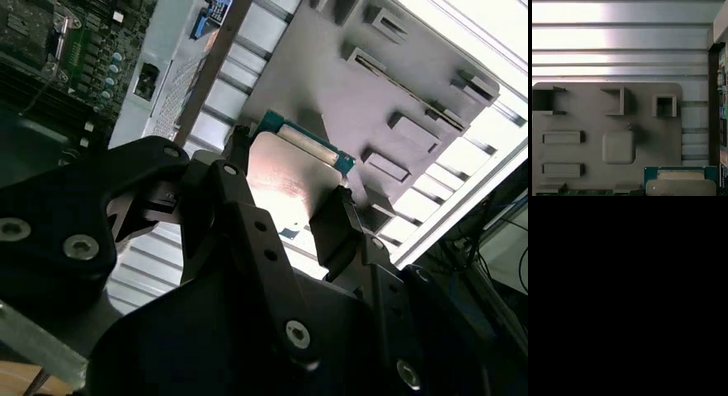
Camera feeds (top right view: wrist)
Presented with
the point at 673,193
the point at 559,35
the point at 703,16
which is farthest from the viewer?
the point at 559,35

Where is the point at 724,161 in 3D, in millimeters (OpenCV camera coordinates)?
(124, 84, 314)

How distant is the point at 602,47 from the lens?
0.388 meters

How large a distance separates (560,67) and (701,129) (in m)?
0.232

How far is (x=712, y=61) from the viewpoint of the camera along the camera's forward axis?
0.347 metres

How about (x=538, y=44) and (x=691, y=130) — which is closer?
(x=691, y=130)

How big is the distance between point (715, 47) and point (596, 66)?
17.7 cm

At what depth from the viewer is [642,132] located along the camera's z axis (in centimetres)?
36.7

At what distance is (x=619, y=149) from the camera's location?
9.02 inches

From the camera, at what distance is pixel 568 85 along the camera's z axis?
385 mm

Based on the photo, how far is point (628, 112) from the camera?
0.364m

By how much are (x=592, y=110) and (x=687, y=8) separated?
211 mm

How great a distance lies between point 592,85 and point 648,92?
0.082 m

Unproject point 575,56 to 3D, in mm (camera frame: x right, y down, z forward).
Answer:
(-82, -62, 392)

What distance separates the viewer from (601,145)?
1.225 feet

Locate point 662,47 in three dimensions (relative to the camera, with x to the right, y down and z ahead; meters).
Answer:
(0.050, -0.077, 0.376)

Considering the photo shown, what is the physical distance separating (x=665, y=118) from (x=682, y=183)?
0.221 meters

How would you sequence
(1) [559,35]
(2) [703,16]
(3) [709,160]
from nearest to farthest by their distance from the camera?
(3) [709,160]
(2) [703,16]
(1) [559,35]

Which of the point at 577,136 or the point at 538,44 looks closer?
the point at 577,136

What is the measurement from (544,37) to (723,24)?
0.875 ft

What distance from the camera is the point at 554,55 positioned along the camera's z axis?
396 mm

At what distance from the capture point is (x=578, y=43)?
39.3 centimetres

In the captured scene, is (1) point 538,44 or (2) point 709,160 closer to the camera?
(2) point 709,160
